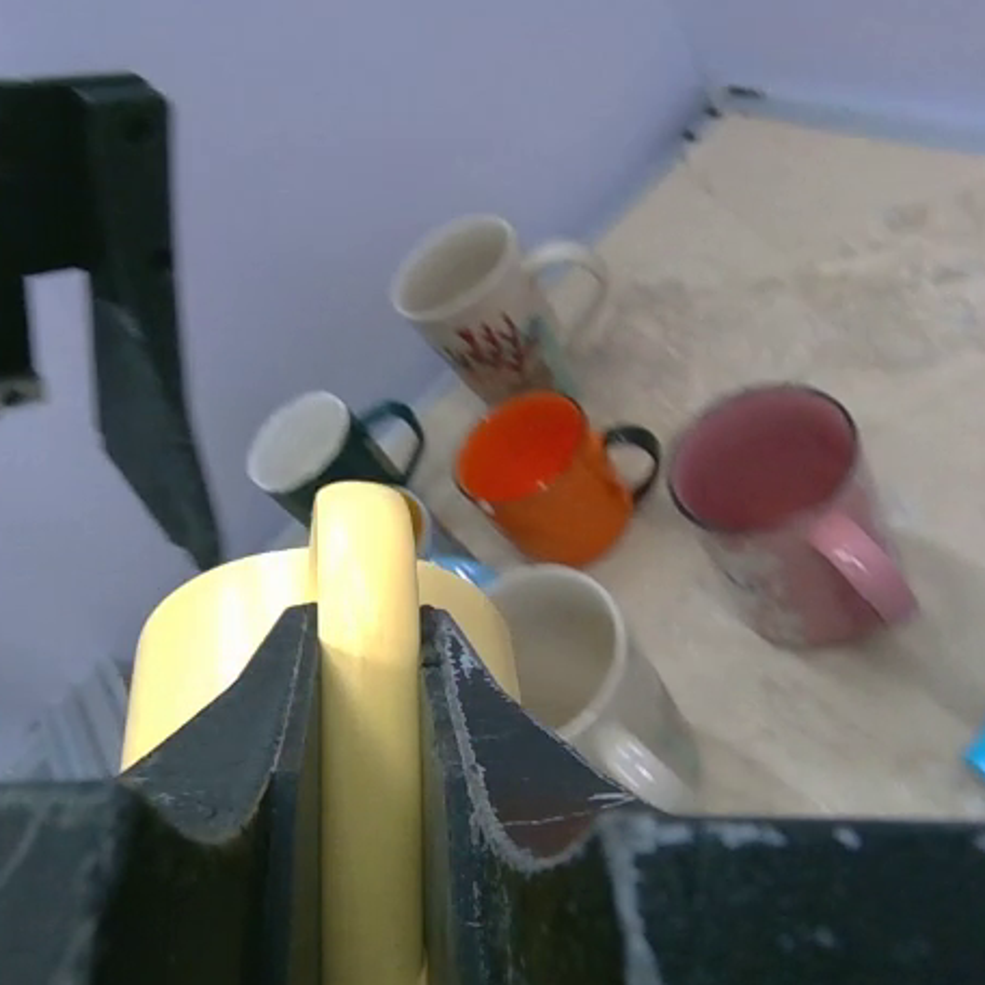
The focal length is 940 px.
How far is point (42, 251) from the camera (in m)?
0.243
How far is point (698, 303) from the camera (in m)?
0.679
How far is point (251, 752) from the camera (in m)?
0.087
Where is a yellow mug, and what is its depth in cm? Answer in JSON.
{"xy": [355, 571], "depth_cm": 12.9}
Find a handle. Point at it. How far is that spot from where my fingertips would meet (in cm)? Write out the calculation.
Where the fingertips would meet: at (370, 681), depth ≈ 14.8 cm
Handle: at (845, 543), depth ≈ 39.6 cm
Forward = object depth - fingertip depth = 39.6 - 14.8 = 24.8 cm
Right of the fingertips ≈ 19.8 cm
Down from the fingertips ≈ -1.4 cm
Total distance = √(forward² + right² + down²) = √(24.8² + 19.8² + (-1.4)²) = 31.8 cm
